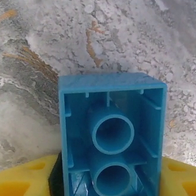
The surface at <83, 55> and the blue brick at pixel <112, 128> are 2.9 centimetres apart.
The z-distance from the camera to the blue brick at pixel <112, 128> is 8.4 centimetres.
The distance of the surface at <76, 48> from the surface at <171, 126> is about 5.3 centimetres.
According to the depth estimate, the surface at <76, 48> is 8.4 centimetres from the camera.
